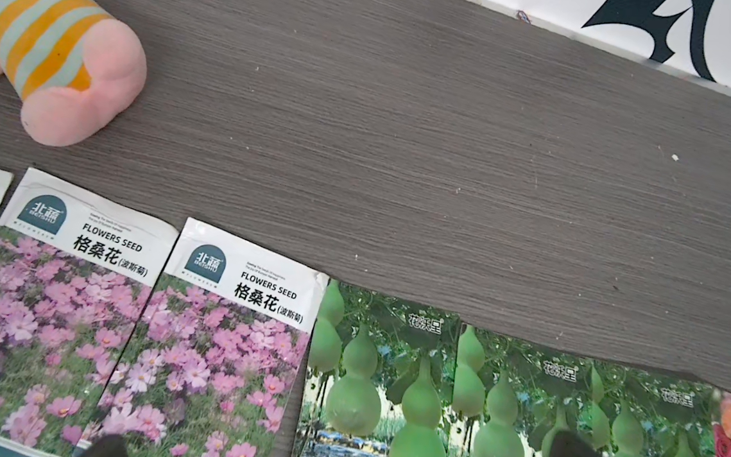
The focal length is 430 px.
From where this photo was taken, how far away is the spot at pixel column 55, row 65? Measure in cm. 25.6
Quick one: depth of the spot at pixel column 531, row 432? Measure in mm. 334
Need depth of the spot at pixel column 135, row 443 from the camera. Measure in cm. 25.4
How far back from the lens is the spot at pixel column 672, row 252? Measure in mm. 434
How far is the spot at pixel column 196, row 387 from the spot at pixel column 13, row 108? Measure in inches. 9.2
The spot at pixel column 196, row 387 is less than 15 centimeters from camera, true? Nope.
